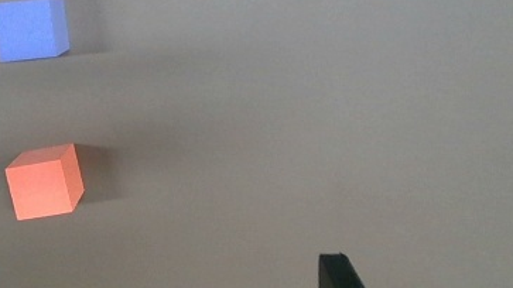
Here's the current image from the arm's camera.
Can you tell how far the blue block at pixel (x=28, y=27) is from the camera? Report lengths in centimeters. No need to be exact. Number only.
55
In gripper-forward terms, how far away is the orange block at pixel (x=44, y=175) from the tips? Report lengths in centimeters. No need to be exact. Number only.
41
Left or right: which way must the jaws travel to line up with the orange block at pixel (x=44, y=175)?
left
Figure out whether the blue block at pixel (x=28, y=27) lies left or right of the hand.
left
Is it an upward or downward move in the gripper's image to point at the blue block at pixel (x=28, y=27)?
up
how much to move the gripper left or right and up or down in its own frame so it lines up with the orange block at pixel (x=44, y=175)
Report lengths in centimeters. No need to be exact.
left 14, down 10
